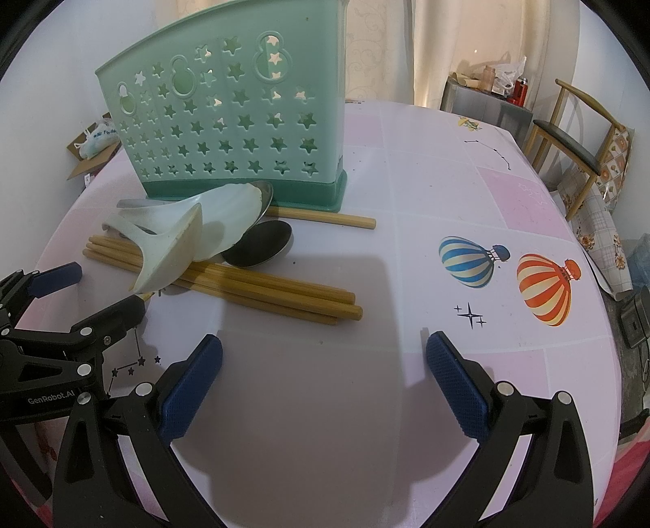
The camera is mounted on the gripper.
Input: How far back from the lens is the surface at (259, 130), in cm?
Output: Its depth is about 13.0 centimeters.
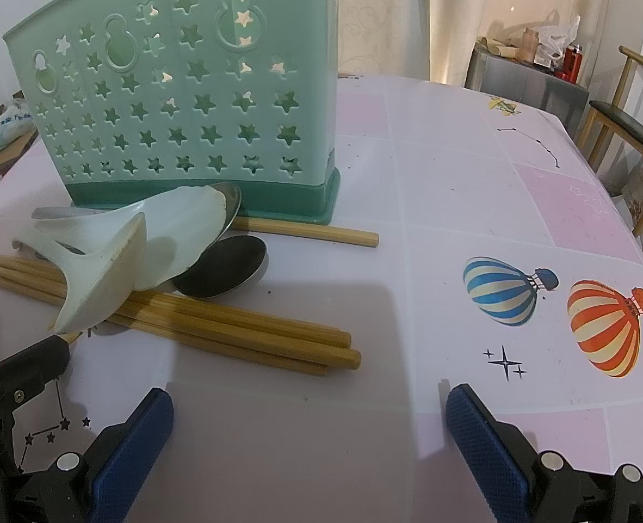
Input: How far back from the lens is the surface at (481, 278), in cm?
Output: Its depth is about 15.4 centimeters.
